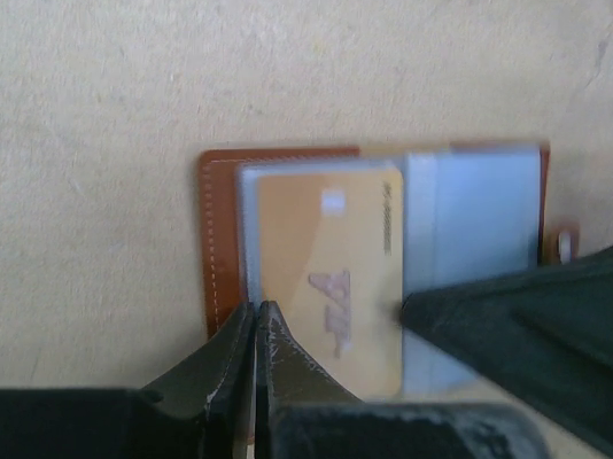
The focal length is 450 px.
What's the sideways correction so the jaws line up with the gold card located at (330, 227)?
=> For the gold card located at (330, 227): 25 millimetres right.
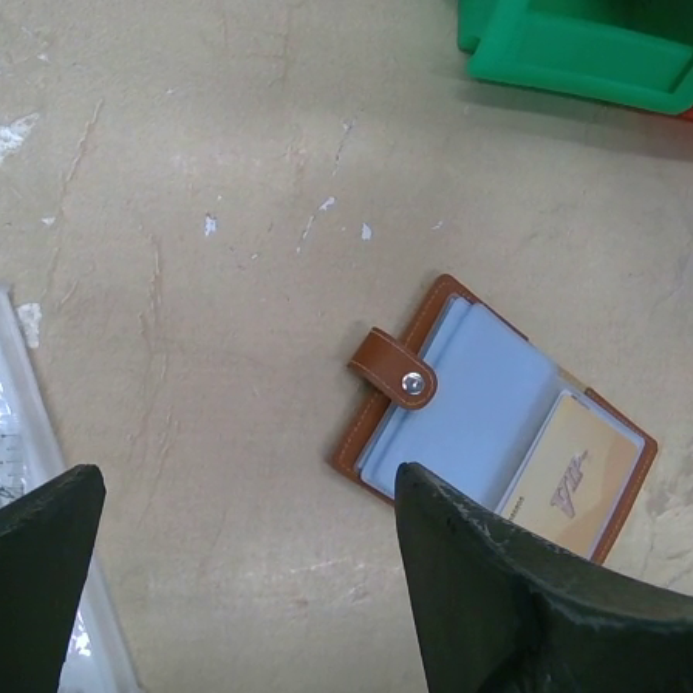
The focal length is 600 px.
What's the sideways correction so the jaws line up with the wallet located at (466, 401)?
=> For the wallet located at (466, 401): 94 millimetres right.
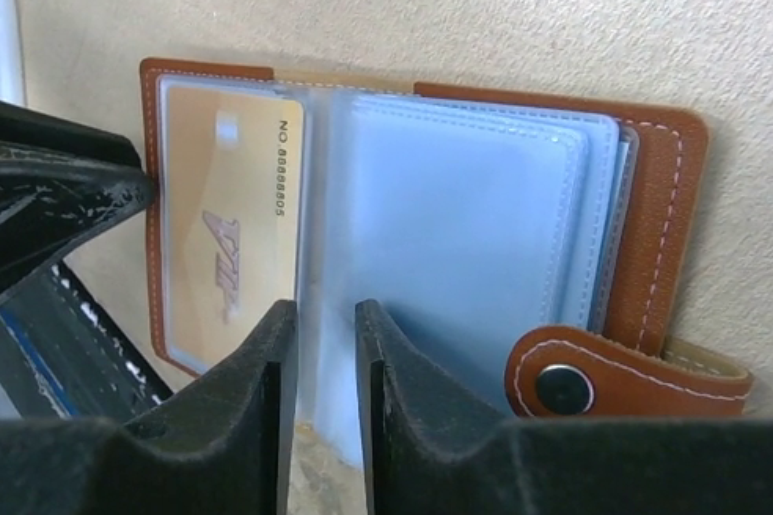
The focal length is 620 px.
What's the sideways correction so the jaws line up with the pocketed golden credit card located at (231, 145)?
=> For the pocketed golden credit card located at (231, 145): 26 millimetres left.
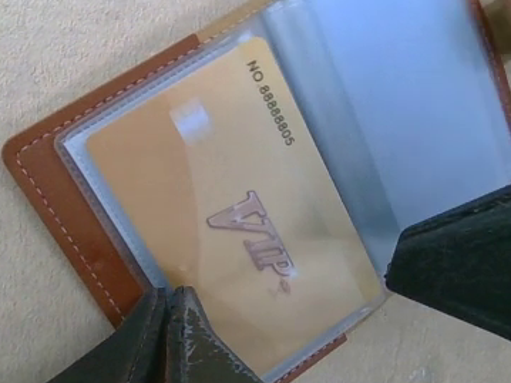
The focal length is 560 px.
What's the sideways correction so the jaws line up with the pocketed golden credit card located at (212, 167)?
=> For the pocketed golden credit card located at (212, 167): 12 millimetres right.
